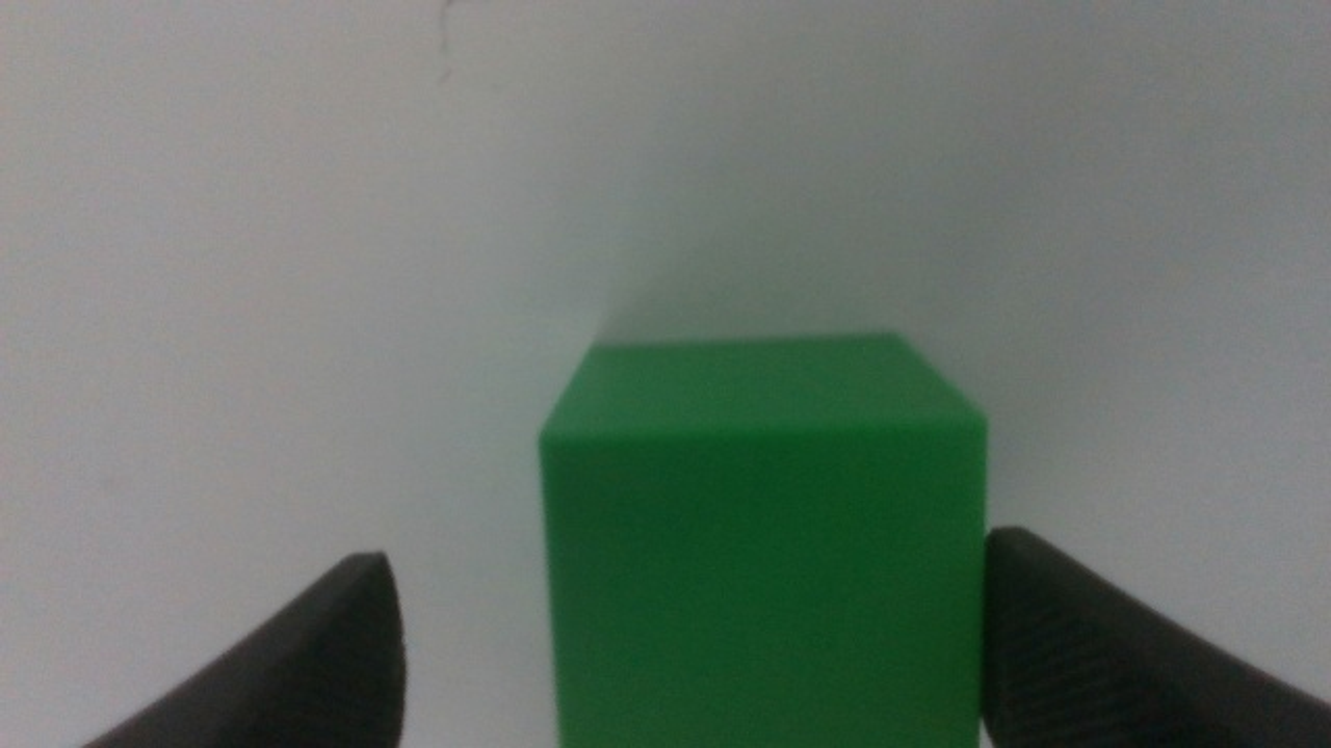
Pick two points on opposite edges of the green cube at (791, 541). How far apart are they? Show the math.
Physical size: about 5.2 cm
Edge pixels: (547, 541), (982, 541)
Size in the image = 982 - 547 = 435 px
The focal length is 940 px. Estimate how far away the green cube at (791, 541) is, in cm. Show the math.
Distance from the camera = focal length * physical size / size in the image = 940 * 5.2 / 435 = 11.2 cm
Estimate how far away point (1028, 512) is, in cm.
16.4
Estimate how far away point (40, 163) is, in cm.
15.8
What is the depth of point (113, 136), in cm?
15.7
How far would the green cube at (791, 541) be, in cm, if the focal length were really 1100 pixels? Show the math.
Distance from the camera = focal length * physical size / size in the image = 1100 * 5.2 / 435 = 13.1 cm
